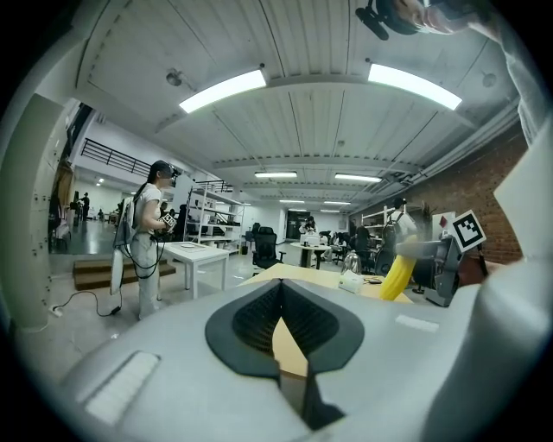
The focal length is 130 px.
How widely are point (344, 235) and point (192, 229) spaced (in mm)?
4833

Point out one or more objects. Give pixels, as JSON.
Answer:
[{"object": "corn cob", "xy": [398, 274]}]

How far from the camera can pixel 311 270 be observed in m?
1.105

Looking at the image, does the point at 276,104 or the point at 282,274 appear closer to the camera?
the point at 282,274

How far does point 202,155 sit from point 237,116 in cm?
188.2

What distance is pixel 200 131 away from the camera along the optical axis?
2.148 metres

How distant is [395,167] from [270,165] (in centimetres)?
307.3

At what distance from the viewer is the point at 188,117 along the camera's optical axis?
152.6 cm

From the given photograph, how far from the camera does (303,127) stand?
1.978 m

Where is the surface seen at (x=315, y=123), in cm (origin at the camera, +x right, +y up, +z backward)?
(64.3, 156.6, -186.0)

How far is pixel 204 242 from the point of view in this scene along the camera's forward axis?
10.161 ft

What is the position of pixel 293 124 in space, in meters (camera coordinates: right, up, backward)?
(0.275, 1.590, -1.951)

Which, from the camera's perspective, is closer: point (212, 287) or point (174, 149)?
point (212, 287)

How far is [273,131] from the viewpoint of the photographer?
2.173m

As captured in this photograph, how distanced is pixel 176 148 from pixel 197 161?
0.680m

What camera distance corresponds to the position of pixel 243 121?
193.5cm

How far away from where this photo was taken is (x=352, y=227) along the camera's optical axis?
14.570ft

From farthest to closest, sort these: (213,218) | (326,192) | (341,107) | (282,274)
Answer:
(326,192) → (213,218) → (341,107) → (282,274)
